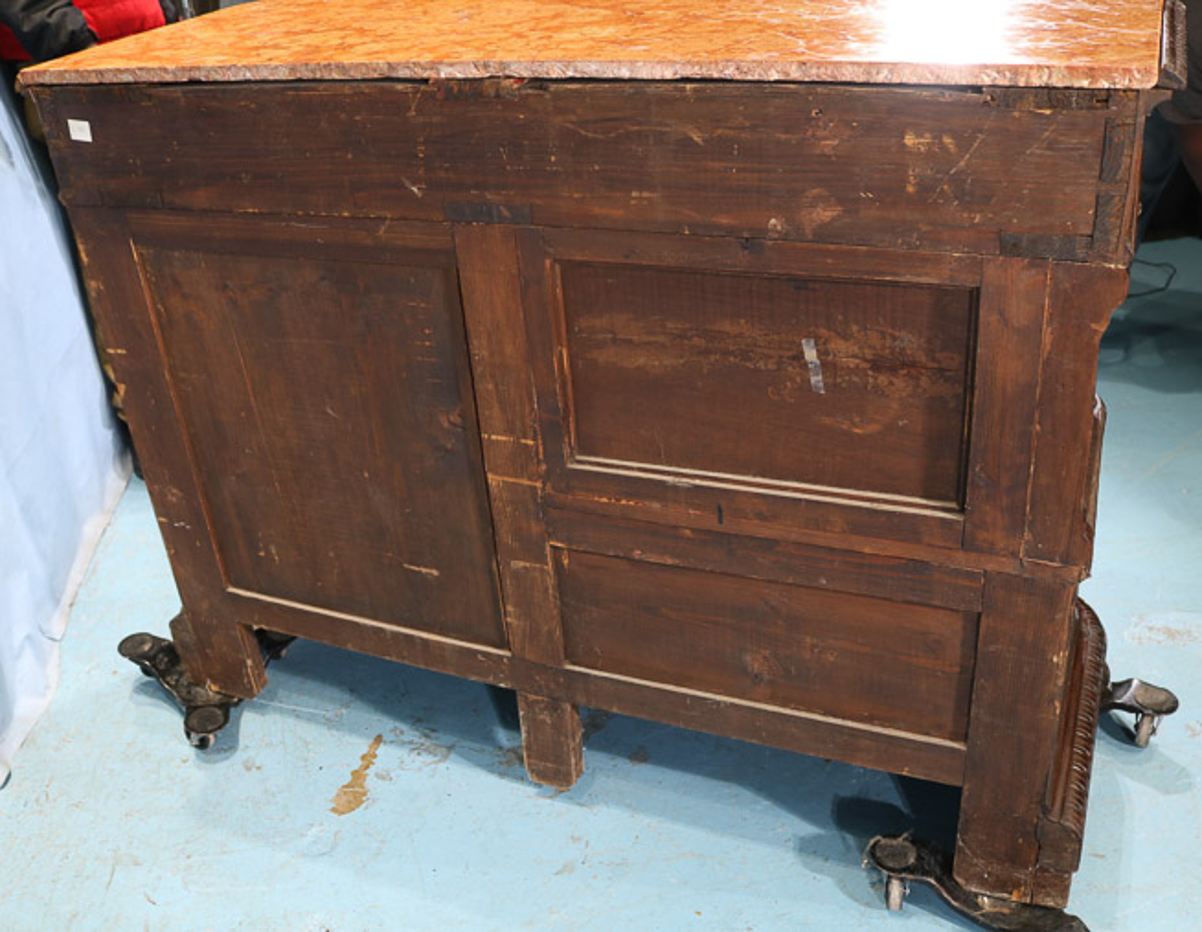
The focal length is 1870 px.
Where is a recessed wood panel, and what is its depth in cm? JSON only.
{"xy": [771, 642], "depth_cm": 236.8}
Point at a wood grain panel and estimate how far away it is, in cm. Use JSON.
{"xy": [596, 155], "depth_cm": 214.2}
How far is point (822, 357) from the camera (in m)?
2.173
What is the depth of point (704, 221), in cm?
212.9
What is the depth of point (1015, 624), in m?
2.202
